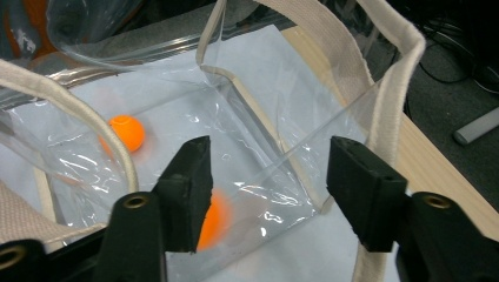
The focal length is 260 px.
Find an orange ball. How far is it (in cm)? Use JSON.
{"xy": [217, 220], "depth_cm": 26.1}
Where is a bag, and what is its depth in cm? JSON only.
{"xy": [246, 96], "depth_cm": 32.8}
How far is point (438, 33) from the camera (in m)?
1.41
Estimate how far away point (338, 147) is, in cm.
8.9
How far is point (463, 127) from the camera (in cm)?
111.1
